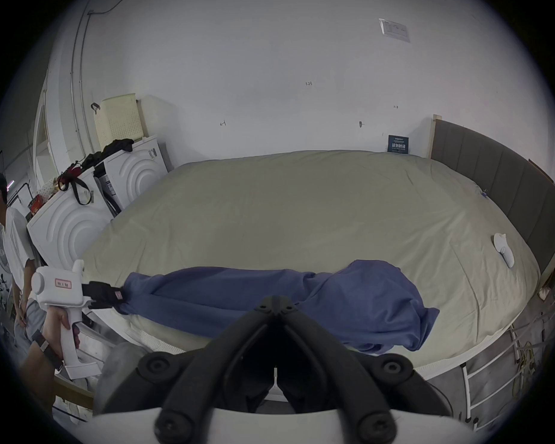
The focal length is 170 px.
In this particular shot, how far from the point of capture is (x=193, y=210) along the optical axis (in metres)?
0.58

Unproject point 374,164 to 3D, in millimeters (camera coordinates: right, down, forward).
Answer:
(498, -298, 750)

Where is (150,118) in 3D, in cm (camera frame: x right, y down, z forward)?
(-114.8, -94.6, 107.0)

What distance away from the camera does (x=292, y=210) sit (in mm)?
497

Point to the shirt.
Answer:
[270, 292]

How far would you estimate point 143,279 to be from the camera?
11.66 inches

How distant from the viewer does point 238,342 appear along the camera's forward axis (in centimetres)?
5.8

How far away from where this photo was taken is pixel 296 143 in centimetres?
110.7

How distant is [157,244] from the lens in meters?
0.44

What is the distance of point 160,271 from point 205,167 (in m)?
0.84

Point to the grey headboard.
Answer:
[494,177]

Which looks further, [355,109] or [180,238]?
[355,109]

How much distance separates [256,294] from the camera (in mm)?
271

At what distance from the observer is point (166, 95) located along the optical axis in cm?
95.1

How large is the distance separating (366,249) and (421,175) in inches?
24.75

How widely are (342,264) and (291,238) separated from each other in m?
0.13

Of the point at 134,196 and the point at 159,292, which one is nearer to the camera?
the point at 159,292

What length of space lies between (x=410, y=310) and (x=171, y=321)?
369mm

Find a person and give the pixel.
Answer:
(13,229)

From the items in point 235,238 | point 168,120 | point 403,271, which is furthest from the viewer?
point 168,120
